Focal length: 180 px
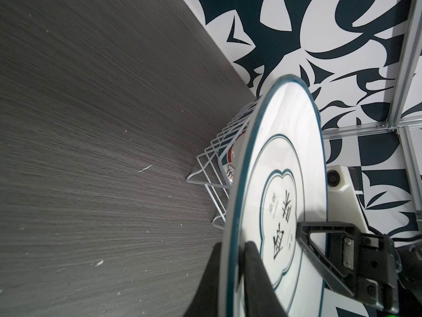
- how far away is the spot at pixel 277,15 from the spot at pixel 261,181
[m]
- 0.438 m
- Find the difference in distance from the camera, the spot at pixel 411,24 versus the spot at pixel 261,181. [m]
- 0.202 m
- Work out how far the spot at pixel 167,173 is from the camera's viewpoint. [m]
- 0.307 m
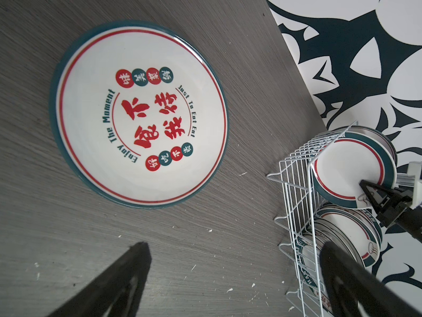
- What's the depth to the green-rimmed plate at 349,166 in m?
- 0.438 m
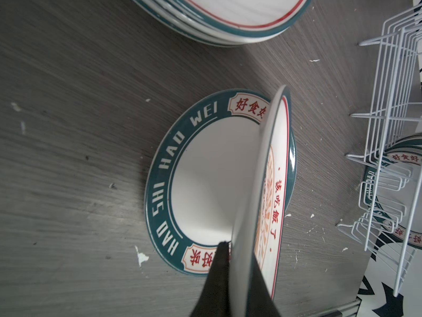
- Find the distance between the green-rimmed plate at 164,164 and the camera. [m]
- 0.141 m
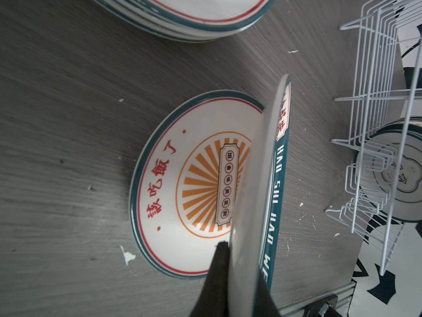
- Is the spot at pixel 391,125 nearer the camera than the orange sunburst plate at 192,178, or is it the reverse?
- the orange sunburst plate at 192,178
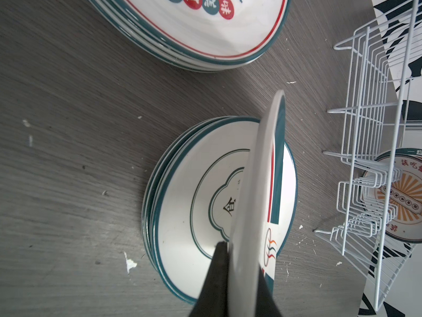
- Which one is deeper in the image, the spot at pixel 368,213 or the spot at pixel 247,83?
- the spot at pixel 368,213
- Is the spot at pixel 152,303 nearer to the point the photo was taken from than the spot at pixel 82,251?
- no
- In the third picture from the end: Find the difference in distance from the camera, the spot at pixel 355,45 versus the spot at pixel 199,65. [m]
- 0.111 m
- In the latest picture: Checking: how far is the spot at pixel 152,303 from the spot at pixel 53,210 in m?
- 0.124 m
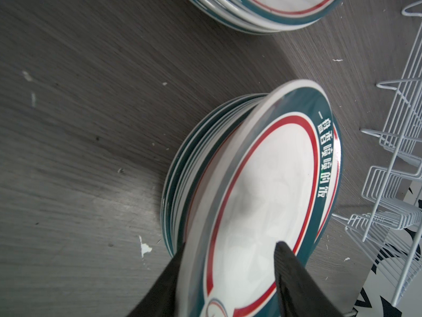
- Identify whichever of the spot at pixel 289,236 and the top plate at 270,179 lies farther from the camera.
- the spot at pixel 289,236
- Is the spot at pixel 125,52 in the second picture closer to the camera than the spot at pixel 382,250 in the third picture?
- yes
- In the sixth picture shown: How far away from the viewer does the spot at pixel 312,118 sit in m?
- 0.134 m
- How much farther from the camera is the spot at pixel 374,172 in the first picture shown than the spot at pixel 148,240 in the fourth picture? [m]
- 0.498 m
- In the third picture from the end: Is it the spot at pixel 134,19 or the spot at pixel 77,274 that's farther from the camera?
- the spot at pixel 77,274
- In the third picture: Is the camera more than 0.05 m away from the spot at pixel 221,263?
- yes
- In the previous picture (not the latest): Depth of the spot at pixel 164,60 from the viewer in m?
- 0.143 m
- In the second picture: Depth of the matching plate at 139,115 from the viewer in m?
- 0.214 m
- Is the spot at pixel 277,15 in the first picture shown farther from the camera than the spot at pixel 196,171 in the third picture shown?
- yes
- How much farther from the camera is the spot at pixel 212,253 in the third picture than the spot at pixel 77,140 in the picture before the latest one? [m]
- 0.043 m
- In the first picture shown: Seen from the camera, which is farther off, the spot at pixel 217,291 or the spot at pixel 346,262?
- the spot at pixel 346,262
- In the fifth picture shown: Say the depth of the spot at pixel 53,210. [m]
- 0.144 m
